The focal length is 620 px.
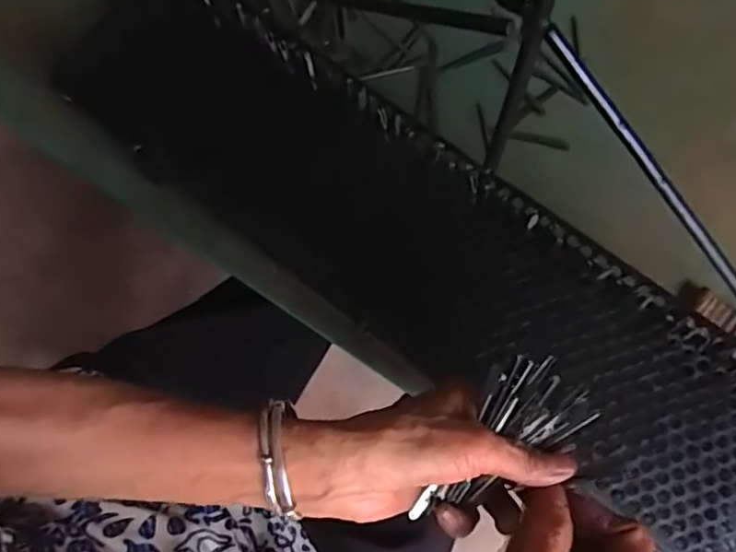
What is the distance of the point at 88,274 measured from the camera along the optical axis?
1103 millimetres

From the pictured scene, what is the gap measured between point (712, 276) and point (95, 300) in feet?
3.23

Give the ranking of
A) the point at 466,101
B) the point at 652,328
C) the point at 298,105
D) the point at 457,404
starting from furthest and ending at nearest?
1. the point at 466,101
2. the point at 298,105
3. the point at 652,328
4. the point at 457,404

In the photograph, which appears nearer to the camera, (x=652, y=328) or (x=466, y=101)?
(x=652, y=328)

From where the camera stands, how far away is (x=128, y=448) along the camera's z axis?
1.011 ft

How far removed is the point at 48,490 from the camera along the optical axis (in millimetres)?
318

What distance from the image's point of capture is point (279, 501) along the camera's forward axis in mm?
297

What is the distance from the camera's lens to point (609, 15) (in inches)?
21.71

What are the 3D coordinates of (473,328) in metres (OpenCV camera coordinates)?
(0.073, 0.037, 0.423)

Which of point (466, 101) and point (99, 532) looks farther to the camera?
point (466, 101)

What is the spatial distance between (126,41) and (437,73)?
0.26 m

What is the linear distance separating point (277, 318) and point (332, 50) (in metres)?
0.24

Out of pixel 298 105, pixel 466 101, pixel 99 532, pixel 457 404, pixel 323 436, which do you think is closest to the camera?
pixel 323 436

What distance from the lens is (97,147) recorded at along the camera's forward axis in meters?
0.51

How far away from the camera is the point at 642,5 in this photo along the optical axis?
21.73 inches

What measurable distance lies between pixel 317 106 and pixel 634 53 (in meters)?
0.28

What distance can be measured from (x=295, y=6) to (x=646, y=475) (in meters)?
0.46

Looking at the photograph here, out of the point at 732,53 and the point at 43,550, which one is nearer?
the point at 43,550

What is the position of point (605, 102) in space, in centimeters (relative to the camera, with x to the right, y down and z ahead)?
(12.1, -8.7, 31.7)

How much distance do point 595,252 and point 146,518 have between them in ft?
1.14

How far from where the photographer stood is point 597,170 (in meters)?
0.51

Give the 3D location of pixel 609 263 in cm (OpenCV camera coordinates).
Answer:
(16.7, -0.8, 42.6)

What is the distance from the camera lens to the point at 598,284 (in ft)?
1.38
